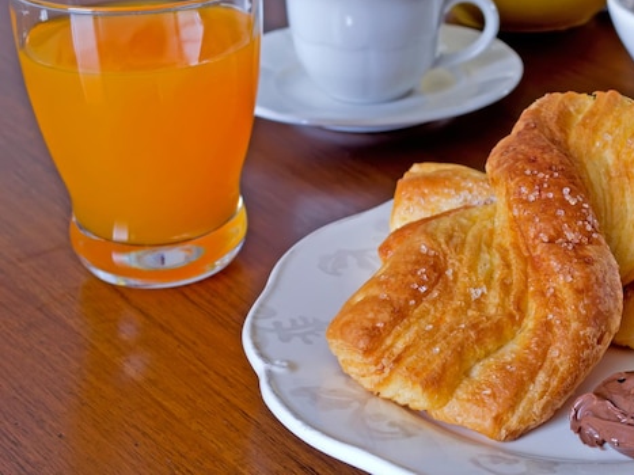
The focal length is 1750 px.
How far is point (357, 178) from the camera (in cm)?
65.4
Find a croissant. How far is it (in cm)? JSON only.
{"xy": [521, 261], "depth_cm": 53.2}
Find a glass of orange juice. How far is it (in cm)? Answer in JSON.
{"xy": [145, 95], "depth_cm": 56.2}
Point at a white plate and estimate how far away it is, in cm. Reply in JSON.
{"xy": [387, 116], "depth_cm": 68.3}
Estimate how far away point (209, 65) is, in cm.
57.0
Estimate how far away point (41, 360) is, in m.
0.546
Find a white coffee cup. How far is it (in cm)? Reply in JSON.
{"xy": [374, 18], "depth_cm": 68.0}
